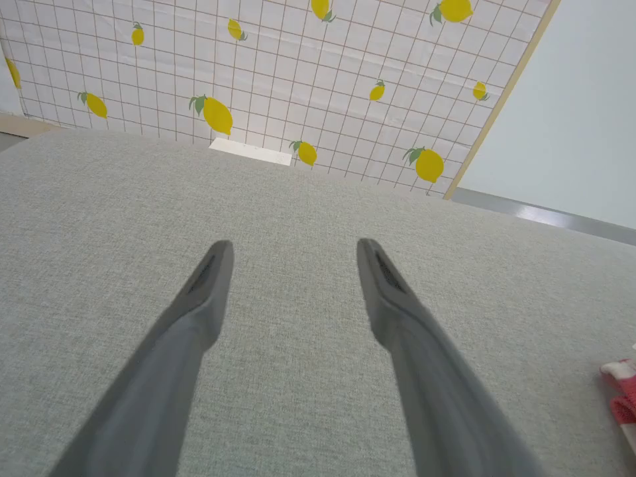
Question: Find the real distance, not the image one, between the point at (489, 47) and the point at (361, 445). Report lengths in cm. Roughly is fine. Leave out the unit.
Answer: 84

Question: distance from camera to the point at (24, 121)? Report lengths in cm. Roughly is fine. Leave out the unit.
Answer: 82

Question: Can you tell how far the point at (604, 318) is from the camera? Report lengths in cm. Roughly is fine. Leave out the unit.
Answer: 30

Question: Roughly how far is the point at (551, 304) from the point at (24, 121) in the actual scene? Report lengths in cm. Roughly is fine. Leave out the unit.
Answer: 123

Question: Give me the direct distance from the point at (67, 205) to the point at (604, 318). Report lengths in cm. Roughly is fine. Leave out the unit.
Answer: 46

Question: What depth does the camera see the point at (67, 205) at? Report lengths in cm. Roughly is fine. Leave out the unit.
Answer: 24

